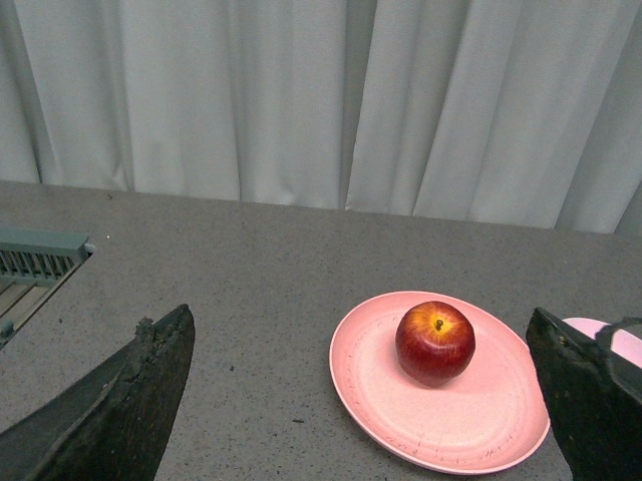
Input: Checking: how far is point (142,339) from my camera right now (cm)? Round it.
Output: 8 cm
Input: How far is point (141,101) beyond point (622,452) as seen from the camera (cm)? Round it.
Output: 60 cm
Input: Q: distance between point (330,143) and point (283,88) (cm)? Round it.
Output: 12 cm
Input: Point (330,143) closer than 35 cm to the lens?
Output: no
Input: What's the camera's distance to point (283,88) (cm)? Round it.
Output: 65 cm
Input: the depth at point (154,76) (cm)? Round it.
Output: 65 cm
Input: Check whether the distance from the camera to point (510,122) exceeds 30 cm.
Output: yes
